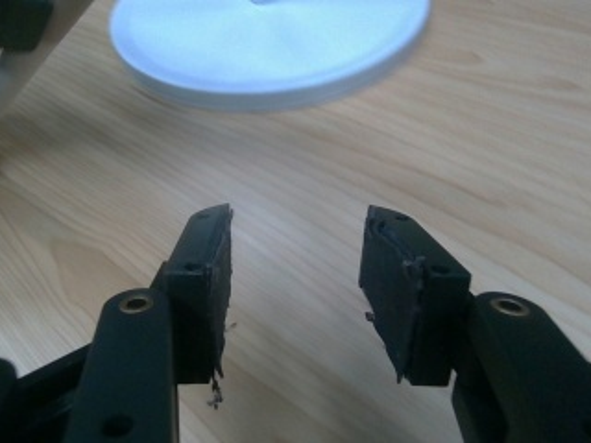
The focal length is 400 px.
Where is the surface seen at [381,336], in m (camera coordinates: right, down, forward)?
(0.019, 0.025, 0.091)

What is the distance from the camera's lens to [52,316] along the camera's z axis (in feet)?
0.491

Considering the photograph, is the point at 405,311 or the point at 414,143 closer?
the point at 405,311

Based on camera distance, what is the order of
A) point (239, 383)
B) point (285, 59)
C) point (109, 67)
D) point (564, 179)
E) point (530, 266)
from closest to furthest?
point (239, 383), point (530, 266), point (564, 179), point (285, 59), point (109, 67)

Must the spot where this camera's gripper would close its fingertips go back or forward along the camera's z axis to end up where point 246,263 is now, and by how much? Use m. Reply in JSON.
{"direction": "forward", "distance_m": 0.050}

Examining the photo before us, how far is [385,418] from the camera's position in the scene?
0.130 metres

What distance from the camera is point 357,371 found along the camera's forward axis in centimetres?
13.8

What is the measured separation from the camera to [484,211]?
17.6 centimetres

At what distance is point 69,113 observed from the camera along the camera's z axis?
222mm

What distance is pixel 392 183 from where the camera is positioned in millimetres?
186

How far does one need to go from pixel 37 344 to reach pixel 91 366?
11.7 centimetres

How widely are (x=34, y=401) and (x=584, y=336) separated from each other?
0.163 m

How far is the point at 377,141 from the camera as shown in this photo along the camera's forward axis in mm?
201

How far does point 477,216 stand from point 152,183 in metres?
0.146

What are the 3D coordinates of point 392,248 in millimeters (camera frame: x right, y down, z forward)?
(20, 6, 85)

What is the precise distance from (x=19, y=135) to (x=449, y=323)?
0.783 feet

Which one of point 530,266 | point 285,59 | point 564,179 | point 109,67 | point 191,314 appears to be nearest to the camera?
point 191,314

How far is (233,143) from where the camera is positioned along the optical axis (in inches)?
8.02

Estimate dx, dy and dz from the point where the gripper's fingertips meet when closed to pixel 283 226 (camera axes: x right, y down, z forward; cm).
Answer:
(-0.4, -0.4, 6.0)

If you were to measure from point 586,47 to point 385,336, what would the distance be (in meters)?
0.242

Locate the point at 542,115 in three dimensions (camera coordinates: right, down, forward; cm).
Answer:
(12.1, -5.2, 20.9)

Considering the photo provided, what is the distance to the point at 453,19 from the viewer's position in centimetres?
26.3

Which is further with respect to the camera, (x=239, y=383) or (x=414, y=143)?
(x=414, y=143)

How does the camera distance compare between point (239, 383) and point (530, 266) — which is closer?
point (239, 383)

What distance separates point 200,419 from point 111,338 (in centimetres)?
8.5

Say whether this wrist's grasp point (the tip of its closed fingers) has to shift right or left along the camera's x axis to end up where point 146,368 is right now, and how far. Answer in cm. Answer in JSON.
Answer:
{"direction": "left", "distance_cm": 1.9}

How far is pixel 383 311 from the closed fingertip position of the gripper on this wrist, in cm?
3.4
